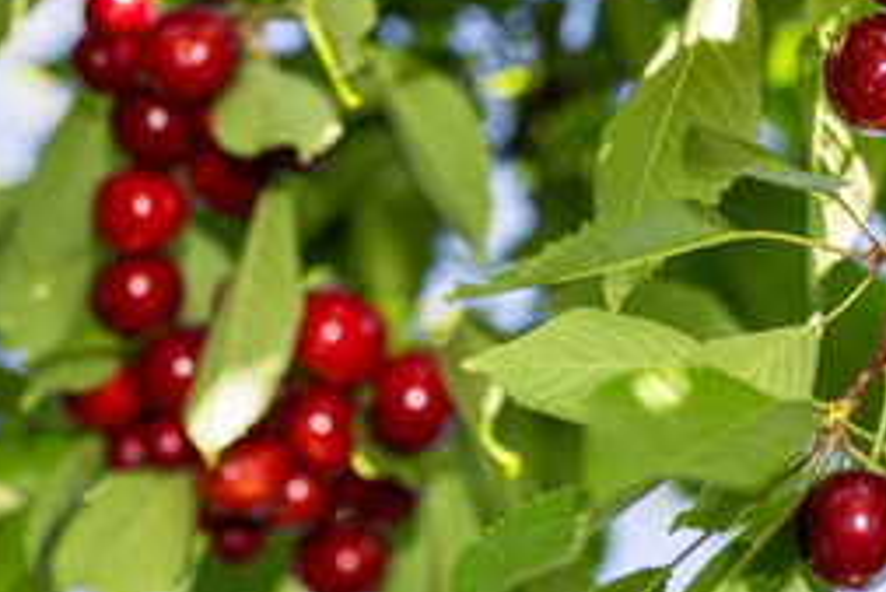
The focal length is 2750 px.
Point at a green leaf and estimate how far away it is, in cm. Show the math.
Position in the image: (250, 331)
Endpoints: (211, 457), (288, 194)
Apparent size = sqrt((288 - 211)^2 + (457 - 194)^2) = 274 px
Real size ≈ 5.6 cm
Distance from the camera = focal length * real size / apparent size = 2750 * 5.6 / 274 = 56.2 cm
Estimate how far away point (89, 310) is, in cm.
61.1
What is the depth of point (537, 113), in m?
0.76
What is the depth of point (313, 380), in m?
0.61
